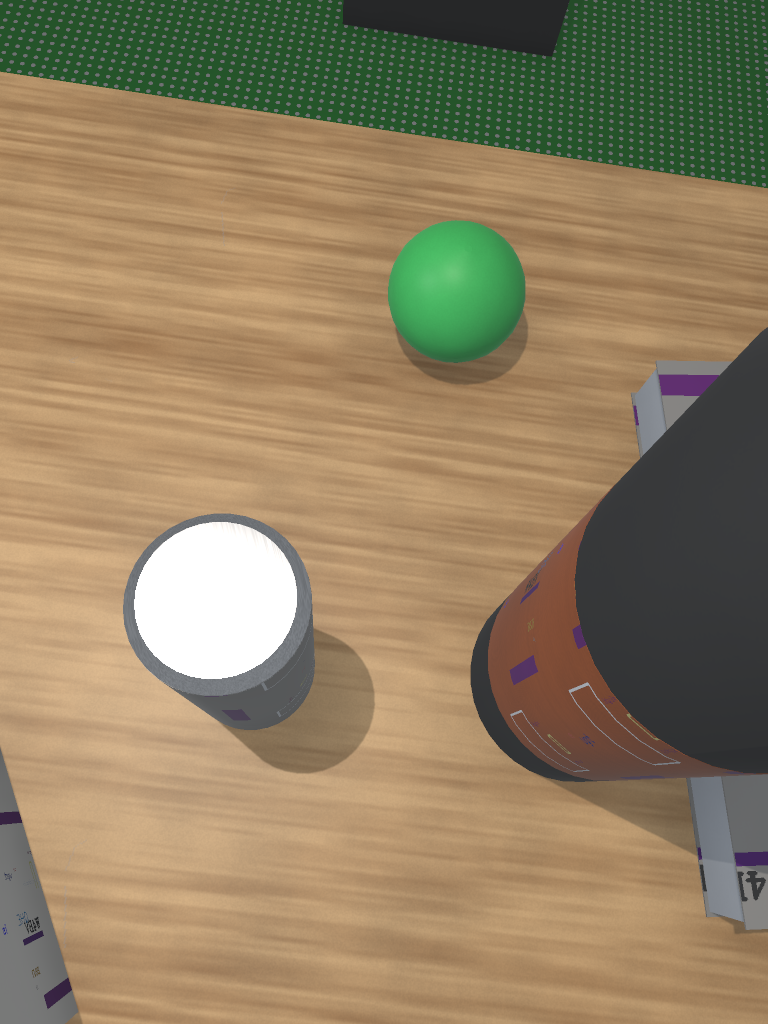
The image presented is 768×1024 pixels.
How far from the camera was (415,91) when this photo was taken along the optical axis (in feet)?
5.025

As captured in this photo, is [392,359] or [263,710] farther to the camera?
[392,359]

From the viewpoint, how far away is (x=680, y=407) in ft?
1.213

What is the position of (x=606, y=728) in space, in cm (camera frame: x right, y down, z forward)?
(6.2, 6.0, 21.9)

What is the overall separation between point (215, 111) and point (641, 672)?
408mm

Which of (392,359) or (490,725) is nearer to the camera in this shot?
(490,725)

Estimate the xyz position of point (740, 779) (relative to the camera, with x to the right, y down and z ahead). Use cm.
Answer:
(14.2, 10.6, 31.5)

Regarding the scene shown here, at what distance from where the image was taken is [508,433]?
0.395 meters

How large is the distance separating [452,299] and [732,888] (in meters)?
0.267

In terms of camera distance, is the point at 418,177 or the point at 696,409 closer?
the point at 696,409

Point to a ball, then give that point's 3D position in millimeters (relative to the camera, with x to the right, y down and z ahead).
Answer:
(456, 291), at (32, -98, 350)

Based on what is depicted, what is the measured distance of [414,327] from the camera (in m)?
0.366

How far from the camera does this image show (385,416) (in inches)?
15.49

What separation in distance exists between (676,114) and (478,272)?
1491 millimetres

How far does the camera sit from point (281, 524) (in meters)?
0.371

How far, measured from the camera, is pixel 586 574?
0.655ft

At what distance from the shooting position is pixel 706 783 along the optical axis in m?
0.330

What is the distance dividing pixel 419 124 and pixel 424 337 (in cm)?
131.5
